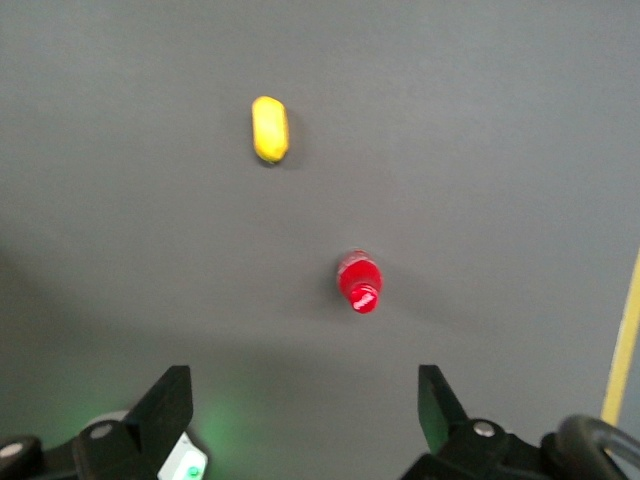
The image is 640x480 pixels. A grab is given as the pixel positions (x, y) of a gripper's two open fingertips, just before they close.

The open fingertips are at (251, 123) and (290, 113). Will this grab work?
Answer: Yes

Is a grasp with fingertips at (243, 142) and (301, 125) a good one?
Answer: Yes

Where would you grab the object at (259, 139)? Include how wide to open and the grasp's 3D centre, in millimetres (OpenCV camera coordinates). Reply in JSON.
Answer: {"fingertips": [[250, 132], [295, 131]], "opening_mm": 62, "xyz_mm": [-69, -146, 516]}

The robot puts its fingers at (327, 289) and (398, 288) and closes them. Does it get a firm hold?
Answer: Yes

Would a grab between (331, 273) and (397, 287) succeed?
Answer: Yes

